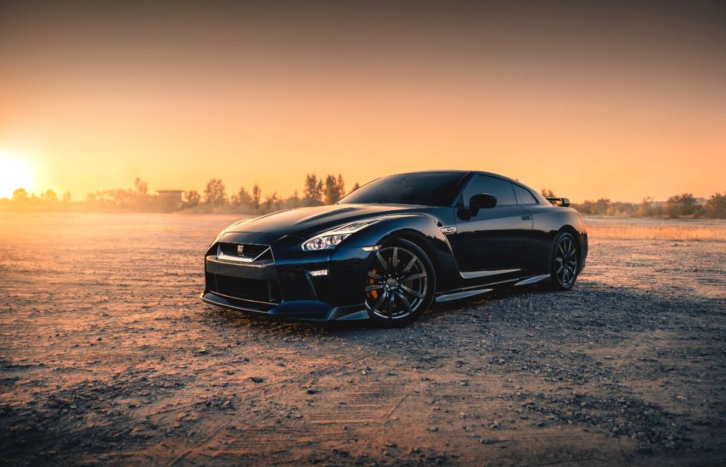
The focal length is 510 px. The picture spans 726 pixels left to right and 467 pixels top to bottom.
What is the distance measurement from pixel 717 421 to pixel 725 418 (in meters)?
0.07

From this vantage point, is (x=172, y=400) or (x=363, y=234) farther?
(x=363, y=234)

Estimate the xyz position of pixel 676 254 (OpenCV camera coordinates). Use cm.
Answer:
(742, 49, 1206)

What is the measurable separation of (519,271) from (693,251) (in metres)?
9.27

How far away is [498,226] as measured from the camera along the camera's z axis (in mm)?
5805

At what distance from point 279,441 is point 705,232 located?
73.0 feet

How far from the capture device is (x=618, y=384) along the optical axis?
10.6 feet

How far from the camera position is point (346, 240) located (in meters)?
4.43

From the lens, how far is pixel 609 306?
5.73m

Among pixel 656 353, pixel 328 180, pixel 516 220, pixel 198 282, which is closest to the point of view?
pixel 656 353

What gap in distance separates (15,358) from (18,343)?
0.53m

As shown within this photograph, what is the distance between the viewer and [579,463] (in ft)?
7.33

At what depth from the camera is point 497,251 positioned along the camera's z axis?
18.9ft

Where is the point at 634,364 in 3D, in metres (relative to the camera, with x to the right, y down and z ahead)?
(1.94, 0.94, 3.64)

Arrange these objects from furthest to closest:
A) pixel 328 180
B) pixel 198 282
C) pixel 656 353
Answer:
1. pixel 328 180
2. pixel 198 282
3. pixel 656 353

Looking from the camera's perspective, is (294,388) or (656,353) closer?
(294,388)

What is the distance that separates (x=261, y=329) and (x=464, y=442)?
2649 millimetres

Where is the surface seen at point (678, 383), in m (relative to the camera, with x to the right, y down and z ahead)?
(2.02, 0.96, 3.26)

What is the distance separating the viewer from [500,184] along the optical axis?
20.7 feet

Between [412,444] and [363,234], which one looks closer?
[412,444]

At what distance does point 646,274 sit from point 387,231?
604 centimetres

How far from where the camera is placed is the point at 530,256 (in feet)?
20.6

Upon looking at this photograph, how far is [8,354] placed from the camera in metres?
3.89
